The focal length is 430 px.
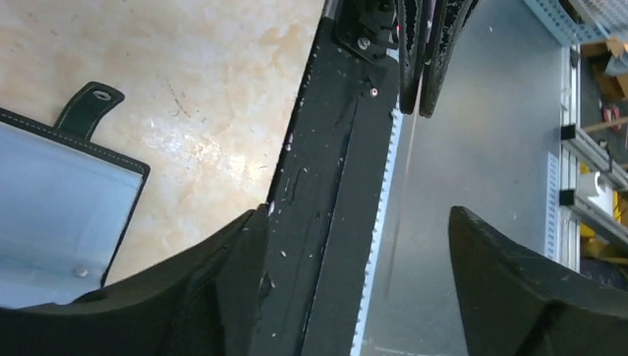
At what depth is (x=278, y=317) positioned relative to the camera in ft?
1.175

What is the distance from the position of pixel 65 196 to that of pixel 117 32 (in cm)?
12.3

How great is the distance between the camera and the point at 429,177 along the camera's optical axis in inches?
19.40

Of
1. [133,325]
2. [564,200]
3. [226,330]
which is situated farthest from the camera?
[564,200]

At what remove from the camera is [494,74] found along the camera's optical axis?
24.26 inches

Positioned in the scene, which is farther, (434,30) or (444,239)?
(444,239)

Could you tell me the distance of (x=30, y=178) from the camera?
0.265 metres

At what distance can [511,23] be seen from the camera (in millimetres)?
671

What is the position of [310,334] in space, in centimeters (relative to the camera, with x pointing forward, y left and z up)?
(37.0, 0.2, -13.4)

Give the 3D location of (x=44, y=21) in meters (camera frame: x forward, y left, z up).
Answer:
(0.291, 0.175, 0.103)

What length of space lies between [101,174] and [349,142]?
22.3 cm

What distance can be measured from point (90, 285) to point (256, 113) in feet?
0.585

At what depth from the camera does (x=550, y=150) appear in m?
0.692

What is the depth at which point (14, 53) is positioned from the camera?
27.9cm

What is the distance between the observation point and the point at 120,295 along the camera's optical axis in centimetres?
7.8

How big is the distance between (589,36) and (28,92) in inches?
33.09

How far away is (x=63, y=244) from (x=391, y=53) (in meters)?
0.364

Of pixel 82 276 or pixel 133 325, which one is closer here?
pixel 133 325

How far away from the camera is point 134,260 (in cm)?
30.4

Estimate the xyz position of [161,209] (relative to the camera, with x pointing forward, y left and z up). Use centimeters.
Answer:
(31.8, 10.8, -2.3)

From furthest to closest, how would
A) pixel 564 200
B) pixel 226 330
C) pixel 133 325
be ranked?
pixel 564 200
pixel 226 330
pixel 133 325

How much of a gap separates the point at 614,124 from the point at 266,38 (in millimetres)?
2733
